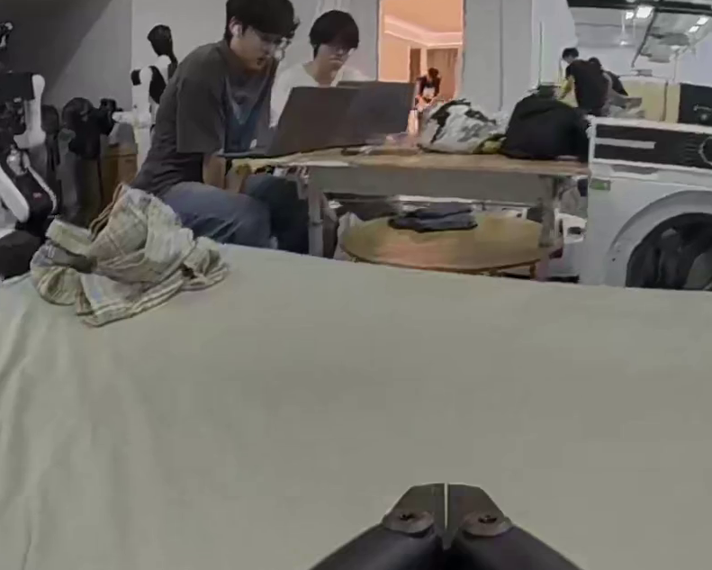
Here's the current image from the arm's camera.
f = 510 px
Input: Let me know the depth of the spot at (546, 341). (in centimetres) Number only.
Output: 62.1
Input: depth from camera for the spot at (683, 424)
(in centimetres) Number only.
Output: 41.5
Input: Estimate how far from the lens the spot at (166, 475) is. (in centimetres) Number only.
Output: 40.6
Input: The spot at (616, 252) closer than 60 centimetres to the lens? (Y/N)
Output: N
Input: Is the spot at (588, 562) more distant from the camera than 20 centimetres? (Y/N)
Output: Y
